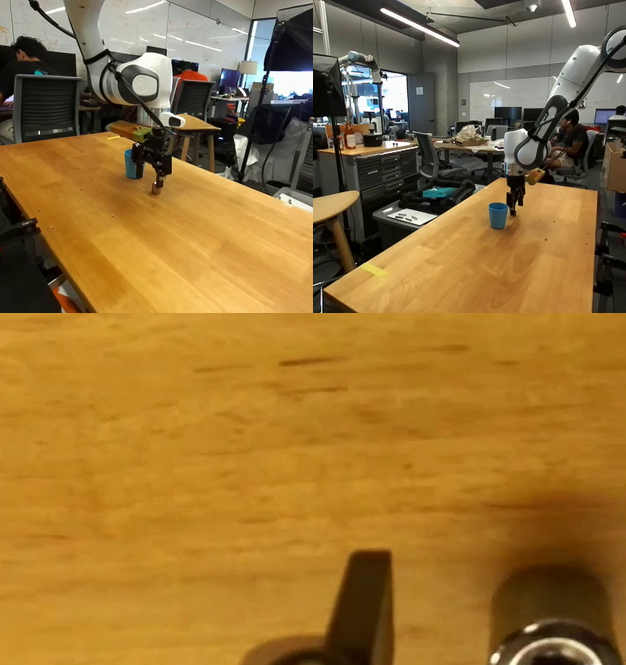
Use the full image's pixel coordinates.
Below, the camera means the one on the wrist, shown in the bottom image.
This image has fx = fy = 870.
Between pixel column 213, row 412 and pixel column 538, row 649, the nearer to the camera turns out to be pixel column 538, row 649.
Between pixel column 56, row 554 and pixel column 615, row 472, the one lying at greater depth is pixel column 56, row 554.
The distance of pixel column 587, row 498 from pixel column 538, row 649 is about 0.04 meters.
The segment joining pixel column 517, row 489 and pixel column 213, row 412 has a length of 0.07 meters.
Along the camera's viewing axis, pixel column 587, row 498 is 0.18 meters out.
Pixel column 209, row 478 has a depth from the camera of 0.20 meters.
